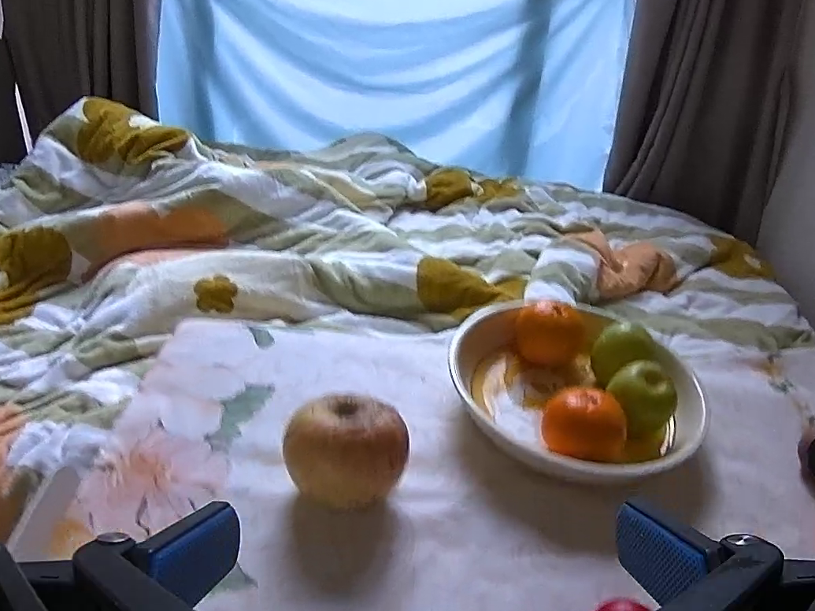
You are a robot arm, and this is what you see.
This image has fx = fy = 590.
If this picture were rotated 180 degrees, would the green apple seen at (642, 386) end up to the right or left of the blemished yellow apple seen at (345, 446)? left
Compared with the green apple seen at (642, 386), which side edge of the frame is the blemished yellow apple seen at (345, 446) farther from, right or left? right
